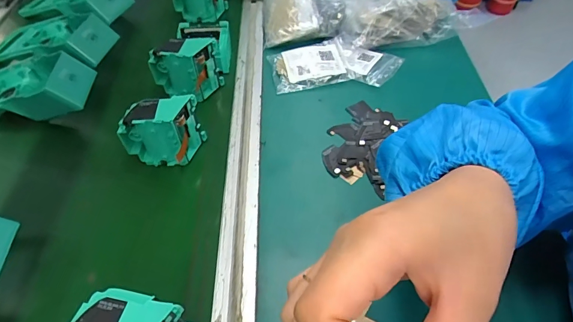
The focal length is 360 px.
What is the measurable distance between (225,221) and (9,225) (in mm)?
204

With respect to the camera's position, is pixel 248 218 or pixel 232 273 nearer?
pixel 232 273

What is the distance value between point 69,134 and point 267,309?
0.336 meters

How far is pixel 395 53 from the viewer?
529 millimetres

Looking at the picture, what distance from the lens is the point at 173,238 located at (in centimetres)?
38.2

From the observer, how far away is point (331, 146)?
0.426 meters

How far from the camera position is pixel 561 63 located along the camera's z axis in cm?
225.9

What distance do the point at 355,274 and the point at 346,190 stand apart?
0.272 m

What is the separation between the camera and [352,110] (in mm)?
460

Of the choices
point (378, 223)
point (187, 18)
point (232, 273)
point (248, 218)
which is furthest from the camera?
point (187, 18)

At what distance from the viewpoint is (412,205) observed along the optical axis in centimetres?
15.0

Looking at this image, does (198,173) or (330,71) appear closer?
(198,173)

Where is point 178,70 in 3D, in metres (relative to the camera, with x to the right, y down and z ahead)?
(-0.134, -0.112, 0.448)

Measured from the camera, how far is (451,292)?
13.5cm

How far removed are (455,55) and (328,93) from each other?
0.210 meters

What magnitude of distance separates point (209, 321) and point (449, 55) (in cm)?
48.0

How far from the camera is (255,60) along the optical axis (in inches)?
20.71

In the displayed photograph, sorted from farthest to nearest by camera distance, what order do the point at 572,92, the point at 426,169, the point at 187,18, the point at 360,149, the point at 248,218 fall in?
the point at 187,18 → the point at 360,149 → the point at 248,218 → the point at 572,92 → the point at 426,169

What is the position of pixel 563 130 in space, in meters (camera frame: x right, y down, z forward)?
(0.199, -0.022, 0.259)

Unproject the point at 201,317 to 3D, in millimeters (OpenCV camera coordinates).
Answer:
(-75, 139, 320)

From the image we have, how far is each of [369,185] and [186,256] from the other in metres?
0.208

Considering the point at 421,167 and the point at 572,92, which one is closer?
the point at 421,167

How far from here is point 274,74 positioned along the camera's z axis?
506 millimetres
